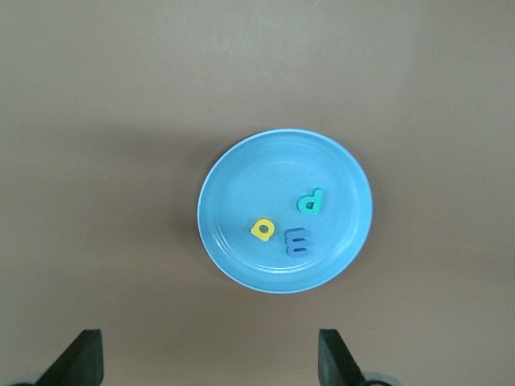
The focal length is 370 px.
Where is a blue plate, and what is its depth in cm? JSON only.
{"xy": [285, 201], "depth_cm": 43.0}
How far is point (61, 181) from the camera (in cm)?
42.2
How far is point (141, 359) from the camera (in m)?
0.498
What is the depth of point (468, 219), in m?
0.444
